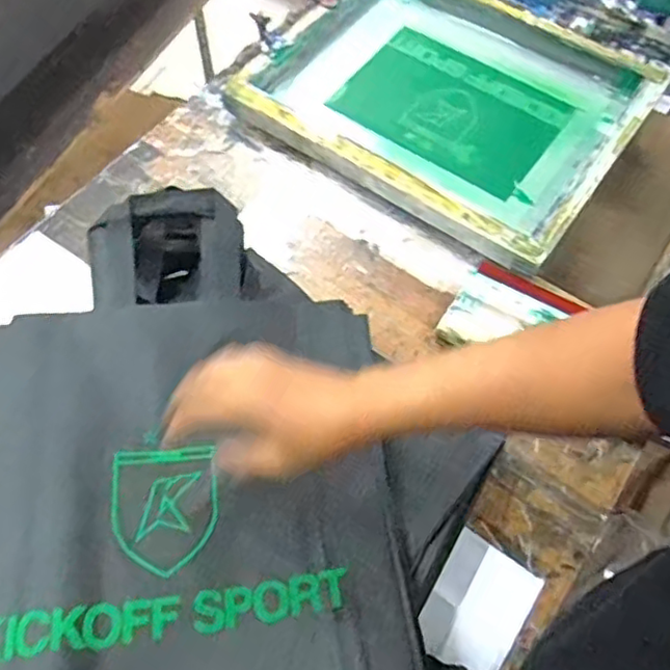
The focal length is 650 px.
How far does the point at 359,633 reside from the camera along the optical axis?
541 mm

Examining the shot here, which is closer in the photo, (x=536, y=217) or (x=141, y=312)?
(x=141, y=312)

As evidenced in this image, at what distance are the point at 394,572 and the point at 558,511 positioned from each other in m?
0.212

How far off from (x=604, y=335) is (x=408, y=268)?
40.1cm

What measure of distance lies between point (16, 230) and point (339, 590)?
1.733 meters

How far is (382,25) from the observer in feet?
3.358

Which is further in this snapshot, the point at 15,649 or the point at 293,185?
the point at 293,185

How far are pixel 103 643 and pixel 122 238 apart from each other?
373 millimetres

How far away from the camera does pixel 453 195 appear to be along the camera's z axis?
2.670ft

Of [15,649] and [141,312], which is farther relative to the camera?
[141,312]

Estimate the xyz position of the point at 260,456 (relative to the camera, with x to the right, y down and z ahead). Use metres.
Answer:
(-0.057, 0.093, 0.508)

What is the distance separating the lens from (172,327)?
2.230ft

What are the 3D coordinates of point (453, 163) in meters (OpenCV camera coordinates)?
(0.162, -0.235, 0.880)

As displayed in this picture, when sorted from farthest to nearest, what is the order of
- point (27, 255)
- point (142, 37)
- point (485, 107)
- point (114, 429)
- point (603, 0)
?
point (142, 37)
point (603, 0)
point (485, 107)
point (27, 255)
point (114, 429)

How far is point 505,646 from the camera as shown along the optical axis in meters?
0.614

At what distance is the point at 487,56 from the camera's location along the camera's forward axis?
39.31 inches

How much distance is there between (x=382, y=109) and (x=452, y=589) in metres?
0.658

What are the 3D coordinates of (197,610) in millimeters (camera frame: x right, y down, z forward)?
(-113, 225, 552)

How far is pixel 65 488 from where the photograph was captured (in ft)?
1.934

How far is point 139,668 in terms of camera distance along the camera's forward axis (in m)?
0.522

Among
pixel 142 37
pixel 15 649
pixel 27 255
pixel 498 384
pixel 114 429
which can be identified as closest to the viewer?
pixel 498 384

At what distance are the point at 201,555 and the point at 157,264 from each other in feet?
0.962

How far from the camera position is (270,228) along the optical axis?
2.754 feet
